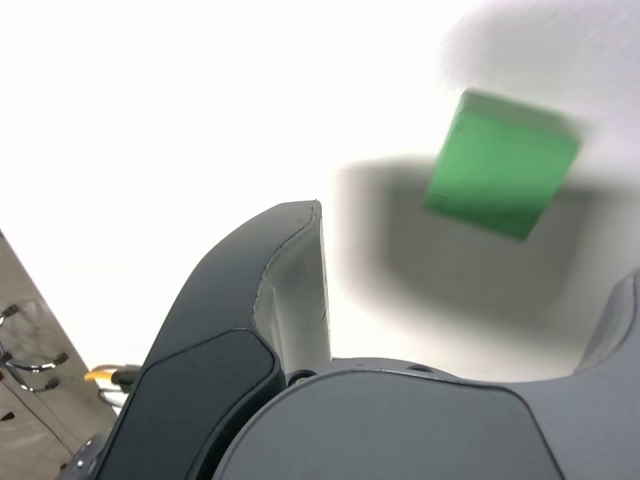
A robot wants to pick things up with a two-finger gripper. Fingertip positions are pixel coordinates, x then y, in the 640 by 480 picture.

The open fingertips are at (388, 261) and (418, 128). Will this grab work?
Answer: No

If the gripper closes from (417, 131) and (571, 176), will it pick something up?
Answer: Yes

